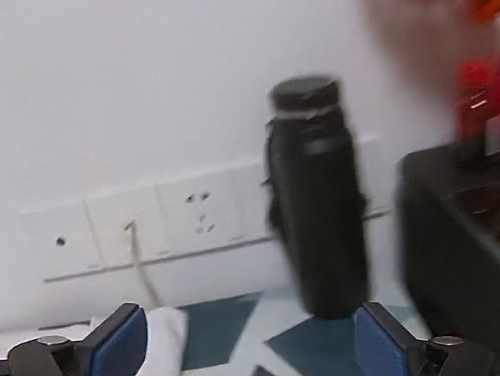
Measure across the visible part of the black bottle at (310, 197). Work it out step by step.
Real size: about 9.4 cm
Edges: (272, 200), (361, 195)
Size in pixels = sqrt((361 - 272)^2 + (200 - 195)^2) = 89 px
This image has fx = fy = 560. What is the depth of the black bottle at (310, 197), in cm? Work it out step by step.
Depth = focal length * real size / size in pixels = 560 * 9.4 / 89 = 59.1 cm
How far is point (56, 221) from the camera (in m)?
0.631
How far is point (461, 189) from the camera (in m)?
0.489
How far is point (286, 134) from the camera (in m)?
0.535
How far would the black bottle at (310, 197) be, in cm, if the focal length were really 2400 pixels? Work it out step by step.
Depth = focal length * real size / size in pixels = 2400 * 9.4 / 89 = 253.5 cm
